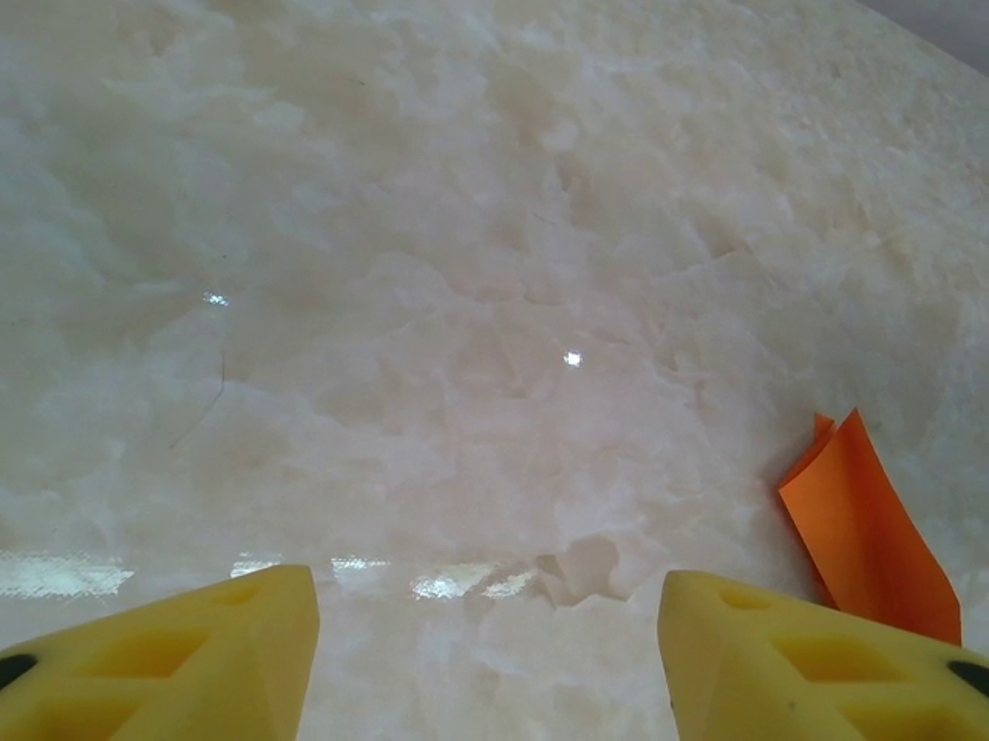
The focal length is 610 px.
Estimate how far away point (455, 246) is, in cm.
26.0
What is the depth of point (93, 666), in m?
0.06
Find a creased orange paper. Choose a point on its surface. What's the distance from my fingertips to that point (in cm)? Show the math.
Where the fingertips would meet: at (489, 597), depth ≈ 9.4 cm
Creased orange paper: at (881, 575), depth ≈ 30.1 cm
Forward = object depth - fingertip depth = 30.1 - 9.4 = 20.7 cm
Right of the fingertips ≈ 19.8 cm
Down from the fingertips ≈ 6.6 cm
Straight-line distance = √(forward² + right² + down²) = √(20.7² + 19.8² + 6.6²) = 29.4 cm
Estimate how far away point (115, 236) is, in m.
0.20
